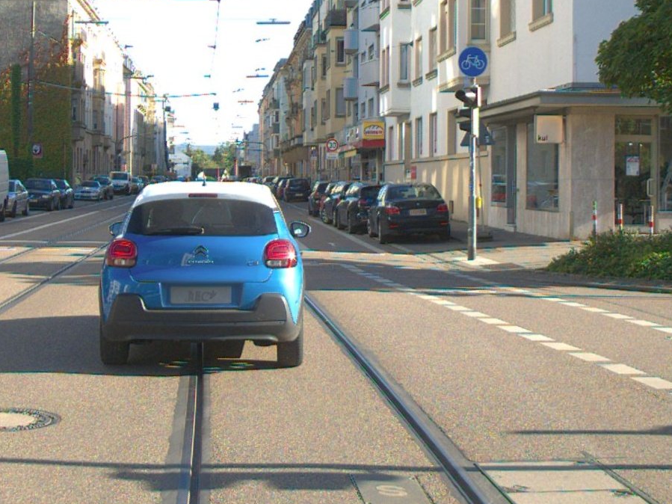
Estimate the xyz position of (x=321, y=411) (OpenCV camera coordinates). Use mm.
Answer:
(-108, 1041, 8361)

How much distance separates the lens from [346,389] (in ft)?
30.2

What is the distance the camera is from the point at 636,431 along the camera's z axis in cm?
764

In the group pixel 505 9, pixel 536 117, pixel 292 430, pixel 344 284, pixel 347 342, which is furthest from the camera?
pixel 505 9

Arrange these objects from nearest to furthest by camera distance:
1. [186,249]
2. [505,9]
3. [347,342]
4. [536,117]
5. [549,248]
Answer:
[186,249] < [347,342] < [549,248] < [536,117] < [505,9]

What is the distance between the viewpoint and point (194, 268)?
364 inches

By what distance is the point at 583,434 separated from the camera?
24.9ft

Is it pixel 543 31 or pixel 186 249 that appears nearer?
pixel 186 249

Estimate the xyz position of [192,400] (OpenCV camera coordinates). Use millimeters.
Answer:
(-1020, 1001, 8586)

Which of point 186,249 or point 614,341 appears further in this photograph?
point 614,341

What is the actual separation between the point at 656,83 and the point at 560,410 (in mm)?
15066

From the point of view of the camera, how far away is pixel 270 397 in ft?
29.0

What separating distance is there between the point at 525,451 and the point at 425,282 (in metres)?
12.2

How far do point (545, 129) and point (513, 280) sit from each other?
9.01m

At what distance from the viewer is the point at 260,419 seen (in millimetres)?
7983

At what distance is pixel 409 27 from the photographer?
5155 cm

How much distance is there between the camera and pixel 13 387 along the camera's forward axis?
349 inches

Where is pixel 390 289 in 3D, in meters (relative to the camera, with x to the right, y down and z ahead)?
(0.79, 0.52, 17.69)

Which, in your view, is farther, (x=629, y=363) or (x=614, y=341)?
(x=614, y=341)

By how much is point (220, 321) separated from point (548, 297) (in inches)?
352

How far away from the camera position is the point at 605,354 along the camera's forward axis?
11295mm

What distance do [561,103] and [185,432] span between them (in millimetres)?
20707

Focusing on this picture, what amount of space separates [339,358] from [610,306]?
20.5 ft
